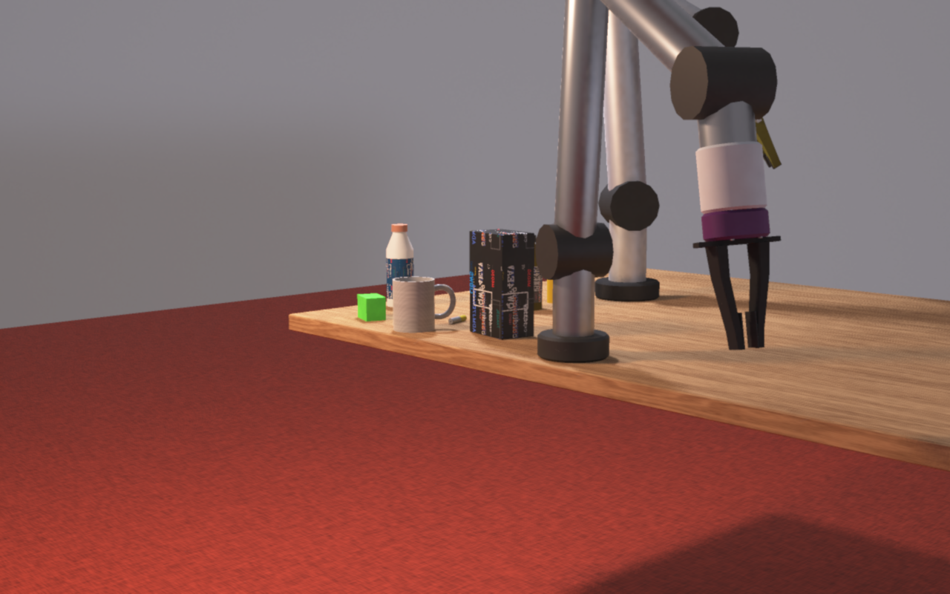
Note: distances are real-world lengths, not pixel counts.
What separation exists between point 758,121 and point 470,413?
222.0cm

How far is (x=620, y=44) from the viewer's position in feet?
7.39

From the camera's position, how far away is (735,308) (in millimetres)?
1306

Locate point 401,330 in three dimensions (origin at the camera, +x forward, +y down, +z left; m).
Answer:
(1.969, 0.055, 0.123)

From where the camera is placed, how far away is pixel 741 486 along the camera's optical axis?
340.5cm

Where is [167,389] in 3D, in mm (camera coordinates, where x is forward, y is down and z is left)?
(4711, 367, 1223)

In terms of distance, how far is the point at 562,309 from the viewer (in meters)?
1.72

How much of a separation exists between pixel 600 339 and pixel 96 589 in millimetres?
1527

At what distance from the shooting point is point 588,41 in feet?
5.35

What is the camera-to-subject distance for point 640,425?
4.12m

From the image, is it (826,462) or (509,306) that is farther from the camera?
(826,462)

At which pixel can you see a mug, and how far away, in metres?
(417, 304), 1.958 metres

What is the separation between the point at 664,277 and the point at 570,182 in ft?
3.44

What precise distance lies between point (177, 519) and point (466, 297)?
4.059 ft

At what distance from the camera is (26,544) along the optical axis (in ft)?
9.69

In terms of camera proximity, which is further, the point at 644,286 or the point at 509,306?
the point at 644,286

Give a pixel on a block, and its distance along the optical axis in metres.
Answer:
(372,307), 2.081 metres

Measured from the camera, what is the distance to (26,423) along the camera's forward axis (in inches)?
164.26

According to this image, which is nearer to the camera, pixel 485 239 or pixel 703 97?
pixel 703 97
